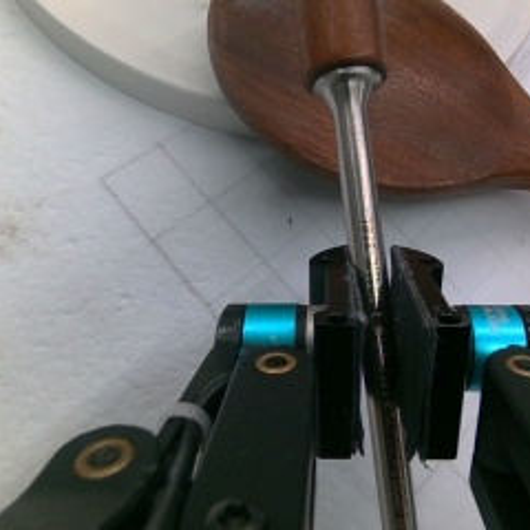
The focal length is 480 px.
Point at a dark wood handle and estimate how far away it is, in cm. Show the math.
Pixel: (343, 38)
Endpoints: (303, 45), (380, 40)
Size in the image = √((380 - 303)² + (45 - 40)²) = 77 px
True size ≈ 1.4 cm
Depth = focal length × true size / size in the image = 480 × 1.4 / 77 = 8.7 cm
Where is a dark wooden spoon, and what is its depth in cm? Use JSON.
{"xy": [467, 138], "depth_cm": 14.0}
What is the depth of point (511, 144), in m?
0.14
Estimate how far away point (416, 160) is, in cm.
13.4
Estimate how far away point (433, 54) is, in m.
0.14
